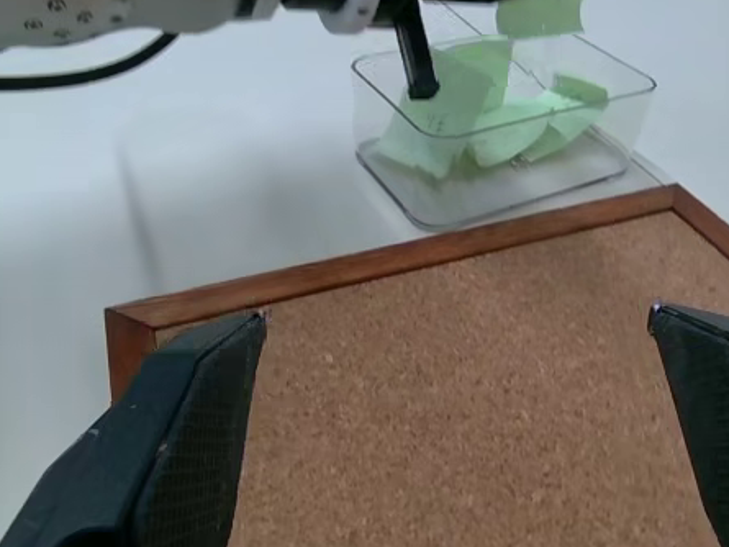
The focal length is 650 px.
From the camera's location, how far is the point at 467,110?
35.7 cm

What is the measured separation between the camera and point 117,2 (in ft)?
0.73

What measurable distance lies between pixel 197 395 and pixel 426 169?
0.29 meters

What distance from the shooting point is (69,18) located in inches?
8.72

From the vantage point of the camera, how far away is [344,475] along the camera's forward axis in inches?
8.37

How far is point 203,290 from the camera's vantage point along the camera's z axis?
27.0 cm

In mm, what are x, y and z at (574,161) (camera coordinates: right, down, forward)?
(125, -67, 378)

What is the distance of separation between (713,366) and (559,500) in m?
0.14

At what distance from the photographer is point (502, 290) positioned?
280mm

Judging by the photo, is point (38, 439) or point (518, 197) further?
point (518, 197)

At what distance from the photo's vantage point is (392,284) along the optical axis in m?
0.28

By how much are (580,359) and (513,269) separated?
57 millimetres

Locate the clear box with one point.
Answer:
[600, 156]

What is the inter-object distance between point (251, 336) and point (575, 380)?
176mm

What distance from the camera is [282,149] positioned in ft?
1.28

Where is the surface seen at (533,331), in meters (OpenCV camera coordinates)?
(0.069, 0.024, 0.262)

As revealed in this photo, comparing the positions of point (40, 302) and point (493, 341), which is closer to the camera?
point (493, 341)

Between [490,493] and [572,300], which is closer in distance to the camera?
[490,493]
